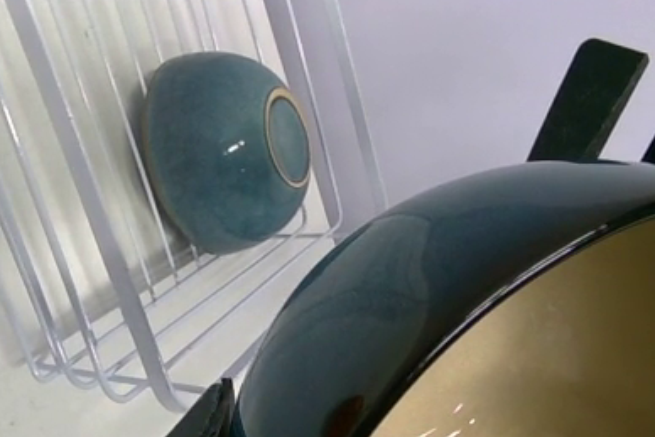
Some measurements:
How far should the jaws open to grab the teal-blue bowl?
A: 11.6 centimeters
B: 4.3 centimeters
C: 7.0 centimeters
A
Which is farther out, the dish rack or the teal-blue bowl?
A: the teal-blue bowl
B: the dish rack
A
